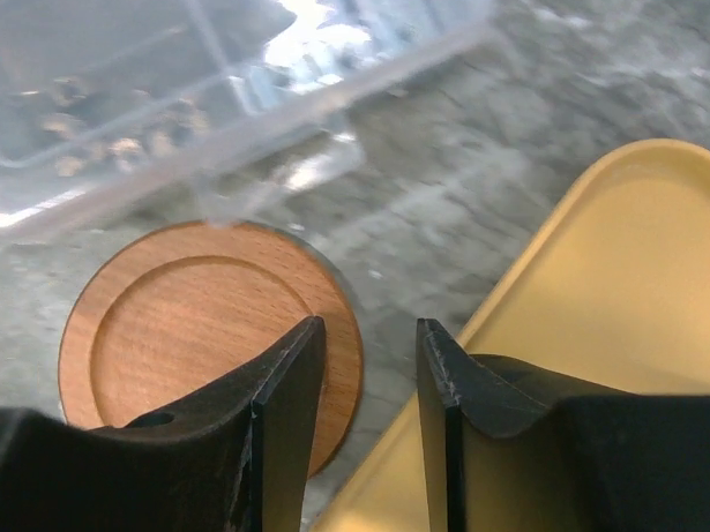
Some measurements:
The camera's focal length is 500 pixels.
**Question:** How far off is point (453, 46) from whoever took this picture? A rough figure will do.
**Answer:** In this image, the depth of point (453, 46) is roughly 12 centimeters.

**Question:** I'm wondering how far point (577, 479) is from point (453, 46). A rough figure will do.
**Answer:** From point (453, 46) to point (577, 479) it is 12 centimeters.

**Question:** What's the z-distance of point (611, 321) from the camera? A rough figure will do.
**Answer:** Point (611, 321) is at a depth of 16 centimeters.

**Question:** Checking: how far is point (611, 321) from point (687, 37)? A rough figure will do.
**Answer:** Taking depth into account, point (611, 321) and point (687, 37) are 10 centimeters apart.

**Question:** How far away does point (553, 332) sit from the point where this was shot? A rough figure will do.
**Answer:** Relative to the camera, point (553, 332) sits at a depth of 16 centimeters.

